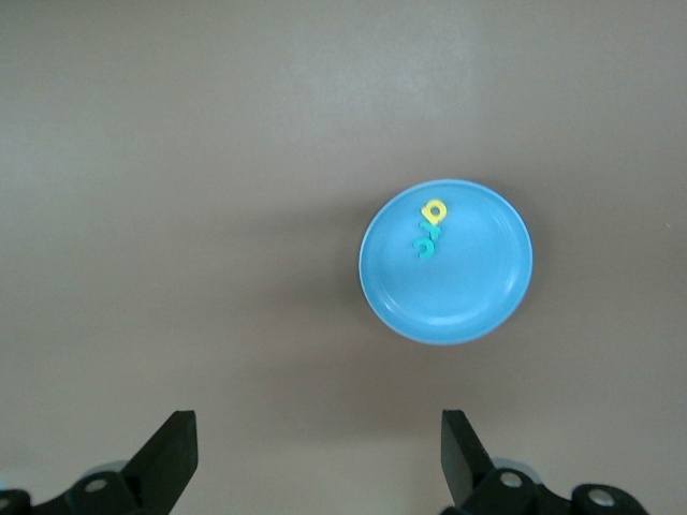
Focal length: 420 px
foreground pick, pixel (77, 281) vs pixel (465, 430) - pixel (465, 430)
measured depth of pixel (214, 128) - 47.2 cm
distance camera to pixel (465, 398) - 54.9 cm
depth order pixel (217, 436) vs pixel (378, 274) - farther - pixel (217, 436)
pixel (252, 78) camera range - 45.4 cm
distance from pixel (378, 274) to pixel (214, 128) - 25.3 cm
